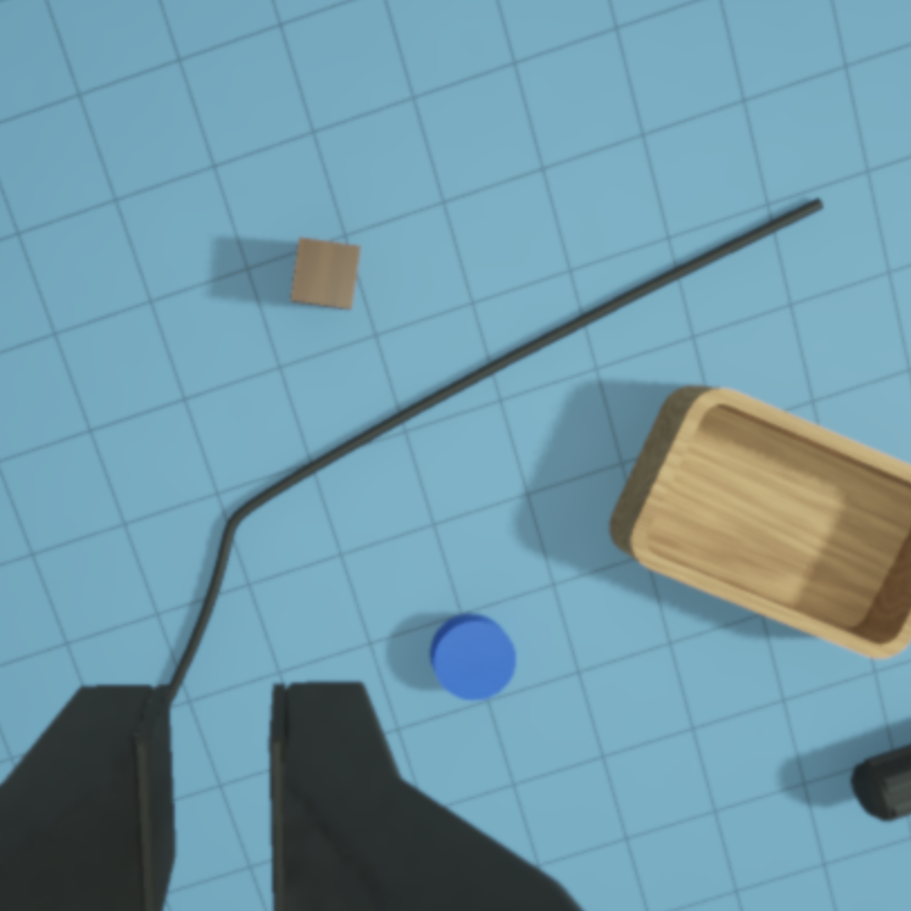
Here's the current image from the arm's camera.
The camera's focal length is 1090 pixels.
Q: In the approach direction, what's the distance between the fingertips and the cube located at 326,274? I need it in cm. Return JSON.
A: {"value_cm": 22}
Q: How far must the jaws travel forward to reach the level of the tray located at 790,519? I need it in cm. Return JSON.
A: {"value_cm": 24}
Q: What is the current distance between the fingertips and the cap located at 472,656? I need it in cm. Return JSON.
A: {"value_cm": 24}
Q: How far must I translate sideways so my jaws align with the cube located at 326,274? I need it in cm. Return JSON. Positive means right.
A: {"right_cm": 2}
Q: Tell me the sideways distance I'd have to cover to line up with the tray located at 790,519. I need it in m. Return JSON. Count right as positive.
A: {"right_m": 0.17}
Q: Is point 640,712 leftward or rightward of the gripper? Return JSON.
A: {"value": "right"}
